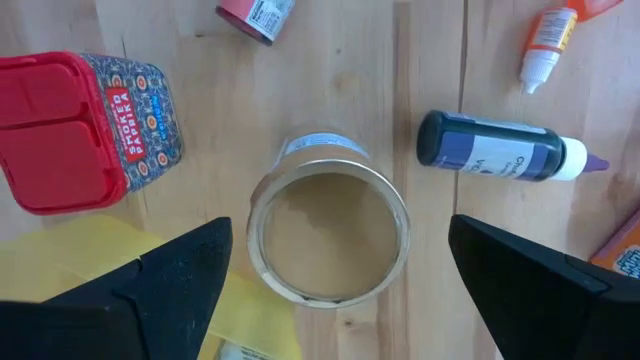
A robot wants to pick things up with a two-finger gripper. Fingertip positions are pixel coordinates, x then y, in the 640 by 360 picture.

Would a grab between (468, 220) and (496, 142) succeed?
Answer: No

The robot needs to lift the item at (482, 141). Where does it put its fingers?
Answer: [[479, 185], [503, 102]]

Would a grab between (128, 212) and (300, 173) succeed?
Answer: No

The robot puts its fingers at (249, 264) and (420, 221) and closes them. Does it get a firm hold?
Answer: Yes

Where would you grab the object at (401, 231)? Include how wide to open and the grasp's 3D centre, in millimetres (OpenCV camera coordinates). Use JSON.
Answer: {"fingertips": [[231, 218], [418, 195]], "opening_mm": 80, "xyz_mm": [3, 13, 138]}

